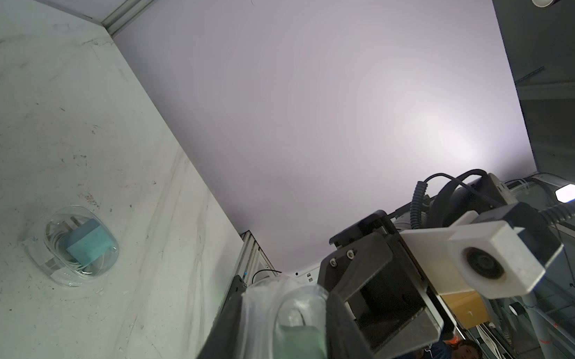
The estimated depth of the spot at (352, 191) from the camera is 80.5 centimetres.
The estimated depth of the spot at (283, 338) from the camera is 7.6 centimetres.
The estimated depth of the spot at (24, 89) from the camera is 37.2 centimetres.
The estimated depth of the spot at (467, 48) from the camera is 65.8 centimetres.
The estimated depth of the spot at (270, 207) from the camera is 83.5 centimetres.
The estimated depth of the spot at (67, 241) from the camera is 30.8 centimetres.
